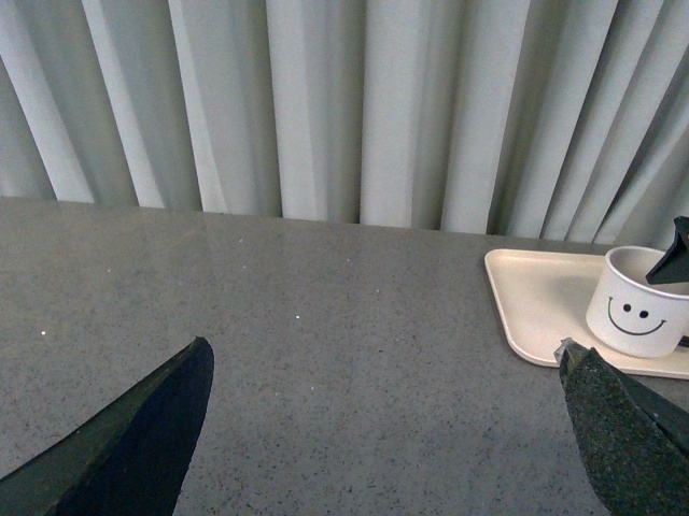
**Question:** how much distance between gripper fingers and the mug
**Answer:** 42.3 centimeters.

